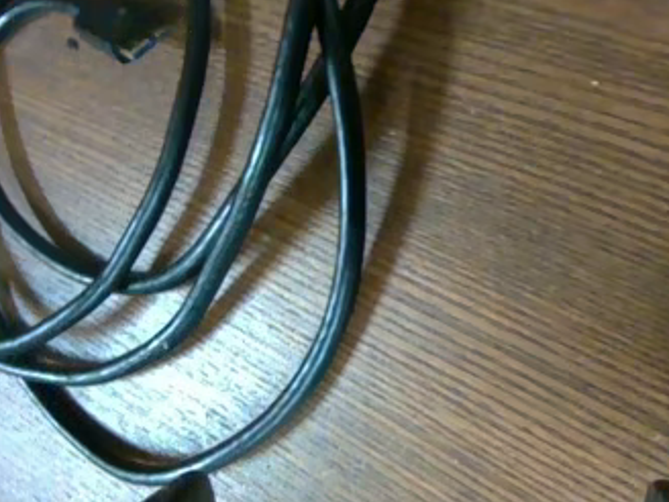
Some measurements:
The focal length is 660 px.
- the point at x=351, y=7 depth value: 139 millimeters.
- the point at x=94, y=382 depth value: 192 millimeters.
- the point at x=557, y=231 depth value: 123 millimeters.
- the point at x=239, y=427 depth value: 171 millimeters.
